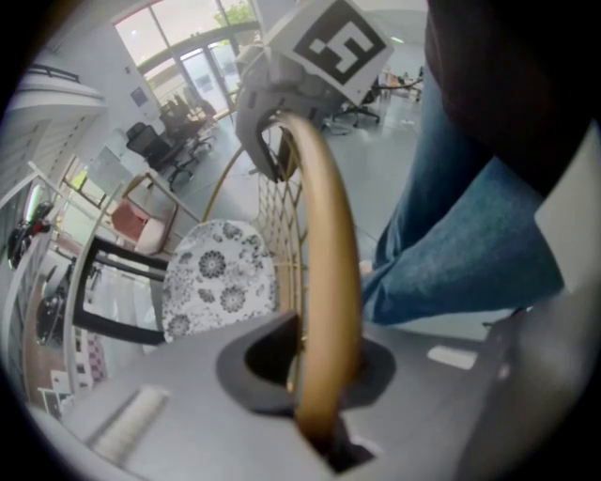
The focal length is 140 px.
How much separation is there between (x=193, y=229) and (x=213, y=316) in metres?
0.268

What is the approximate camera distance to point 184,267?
0.373 m

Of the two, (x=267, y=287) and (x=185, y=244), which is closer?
(x=267, y=287)

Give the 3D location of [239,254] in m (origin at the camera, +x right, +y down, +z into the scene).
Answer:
(-0.169, 0.040, 0.365)

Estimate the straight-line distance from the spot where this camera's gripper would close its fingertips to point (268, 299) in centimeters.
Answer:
22.7

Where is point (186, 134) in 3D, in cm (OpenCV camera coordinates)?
(-189.2, -172.2, 159.6)

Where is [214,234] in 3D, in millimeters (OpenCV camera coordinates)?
(-255, -15, 374)

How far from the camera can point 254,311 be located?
0.301m

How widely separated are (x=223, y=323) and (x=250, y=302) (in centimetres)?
9.7

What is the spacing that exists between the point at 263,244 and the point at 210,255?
17.7 cm

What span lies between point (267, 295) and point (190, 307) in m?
0.253

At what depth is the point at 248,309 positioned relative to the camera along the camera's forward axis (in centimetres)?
30.7

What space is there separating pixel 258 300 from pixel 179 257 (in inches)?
12.70

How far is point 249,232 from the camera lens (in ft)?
1.183

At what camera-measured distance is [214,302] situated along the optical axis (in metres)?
0.332

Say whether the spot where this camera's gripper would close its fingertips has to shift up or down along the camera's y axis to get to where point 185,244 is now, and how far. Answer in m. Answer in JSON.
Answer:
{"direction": "up", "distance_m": 0.036}

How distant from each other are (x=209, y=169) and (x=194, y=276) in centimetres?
181.8

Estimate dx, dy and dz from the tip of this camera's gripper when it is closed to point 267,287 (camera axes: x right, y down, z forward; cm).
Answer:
(-9.0, 5.9, 20.8)

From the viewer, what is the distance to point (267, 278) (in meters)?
0.325

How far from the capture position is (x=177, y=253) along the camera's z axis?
387 mm

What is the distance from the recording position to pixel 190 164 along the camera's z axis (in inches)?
68.44

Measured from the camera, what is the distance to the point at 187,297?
0.337 m

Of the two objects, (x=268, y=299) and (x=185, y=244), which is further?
(x=185, y=244)
